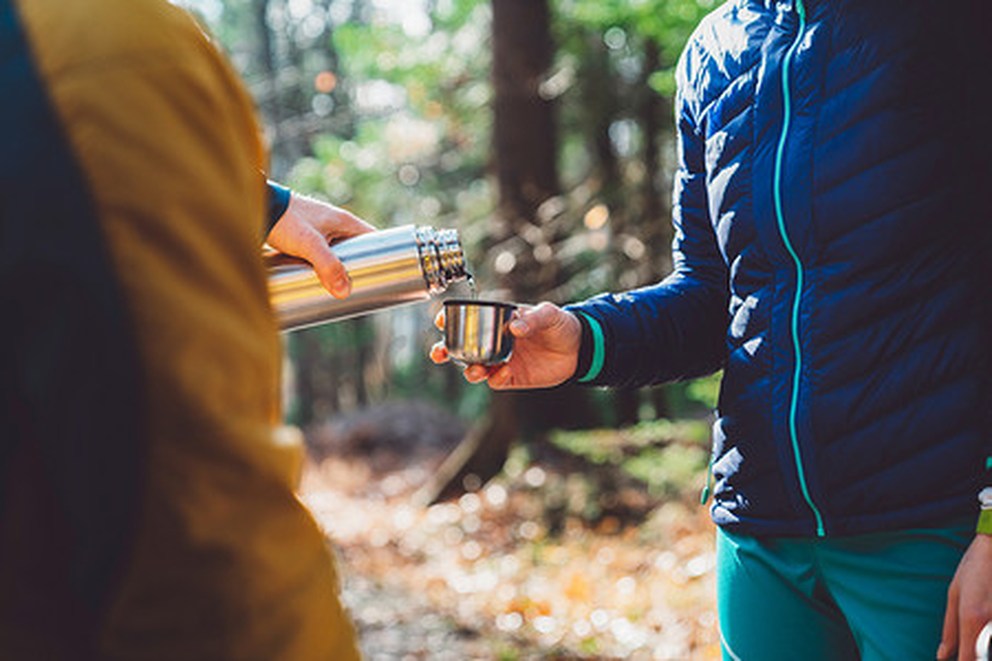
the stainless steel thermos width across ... 0.08 m.
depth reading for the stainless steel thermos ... 1.35 m.
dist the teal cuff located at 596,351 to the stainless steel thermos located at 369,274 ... 0.31 m.
